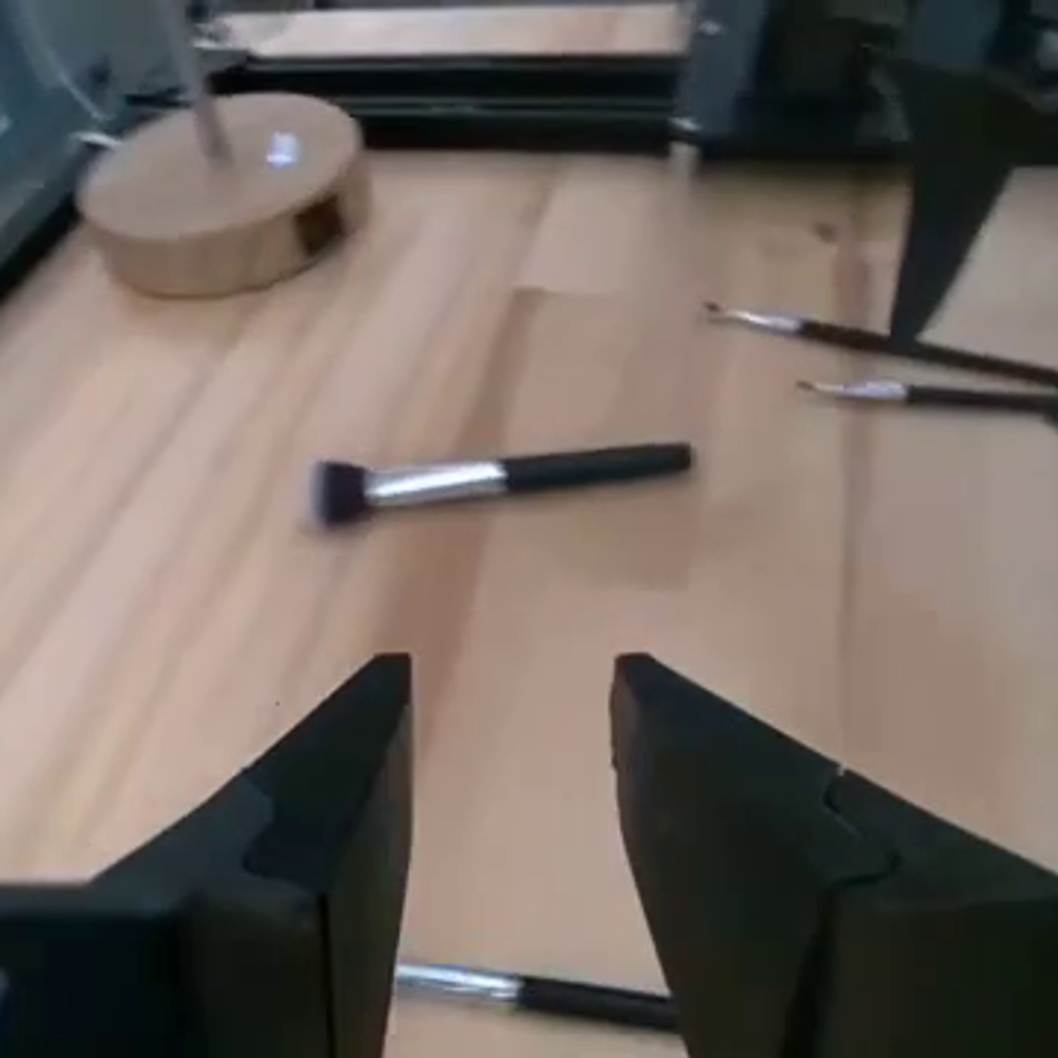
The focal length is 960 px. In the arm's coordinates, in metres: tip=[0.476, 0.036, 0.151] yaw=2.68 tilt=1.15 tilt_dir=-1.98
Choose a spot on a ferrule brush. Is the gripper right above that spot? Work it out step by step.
Ferrule brush: pixel (492, 480)
Spot straight below the gripper: below the image
Gap right in the image ≈ -0.004 m
Gap up in the image ≈ 0.187 m
Image right, in the arm's axes = (cos(yaw), sin(yaw)) = (cos(2.68), sin(2.68)) = (-0.895, 0.445)
Image up, in the arm's axes = (-sin(yaw), cos(yaw)) = (-0.445, -0.895)
Move = gap right · image right + gap up · image up = -0.004 · (-0.895, 0.445) + 0.187 · (-0.445, -0.895) = (-0.080, -0.169) m
Target = tip + move = (0.476, 0.036) + (-0.080, -0.169) = (0.396, -0.133) m
Distance to move = √((-0.080)² + (-0.169)²) = 0.187 m
Lined up (within 0.02 m)? 0.187 ≥ 0.02, so no
